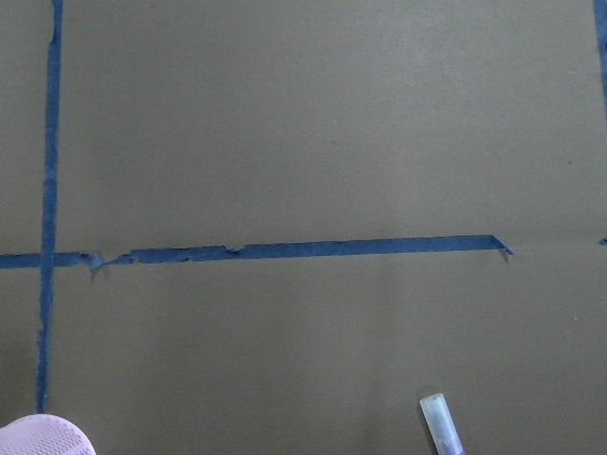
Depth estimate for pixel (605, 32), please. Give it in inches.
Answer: 13.6
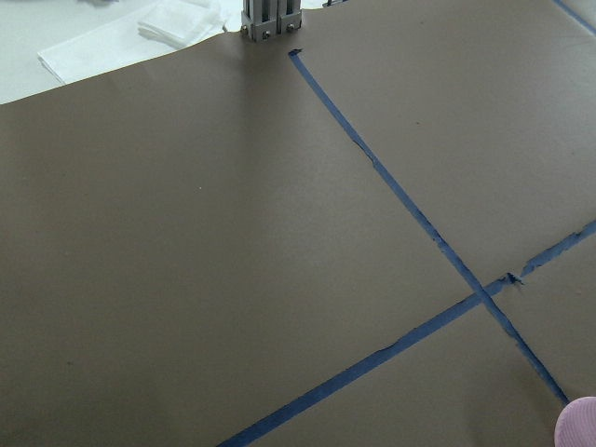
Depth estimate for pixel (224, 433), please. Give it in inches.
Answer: 12.4
